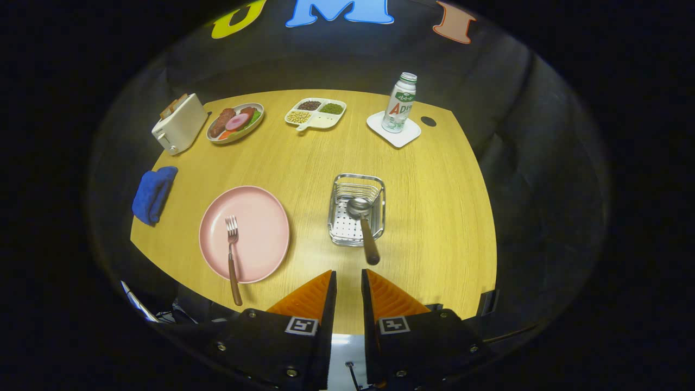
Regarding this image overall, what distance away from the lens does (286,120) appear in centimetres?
44.4

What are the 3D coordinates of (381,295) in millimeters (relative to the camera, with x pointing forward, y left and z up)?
(100, -20, -69)

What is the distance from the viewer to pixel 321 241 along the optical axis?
0.314 m

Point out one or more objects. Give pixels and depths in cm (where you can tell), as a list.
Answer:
- pink plate (260, 217): 31.5 cm
- fork (233, 272): 23.2 cm
- wire cutlery holder (345, 230)

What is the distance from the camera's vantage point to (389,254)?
312mm

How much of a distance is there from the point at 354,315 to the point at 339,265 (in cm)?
11.3

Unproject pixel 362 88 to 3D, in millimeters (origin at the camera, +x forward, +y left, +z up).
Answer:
(561, -43, 515)

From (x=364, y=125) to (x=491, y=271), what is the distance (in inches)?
22.35

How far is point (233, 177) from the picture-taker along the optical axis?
35.8 cm

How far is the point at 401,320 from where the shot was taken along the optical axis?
0.215ft

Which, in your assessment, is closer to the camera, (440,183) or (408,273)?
(408,273)

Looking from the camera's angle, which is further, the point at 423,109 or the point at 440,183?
the point at 423,109

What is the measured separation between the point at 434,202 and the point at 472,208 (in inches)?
4.57

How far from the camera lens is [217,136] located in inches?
15.94

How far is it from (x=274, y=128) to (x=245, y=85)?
426 millimetres

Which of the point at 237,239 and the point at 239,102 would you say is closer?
the point at 237,239

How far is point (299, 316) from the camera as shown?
0.075 meters

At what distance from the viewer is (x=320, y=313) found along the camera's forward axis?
0.080 metres
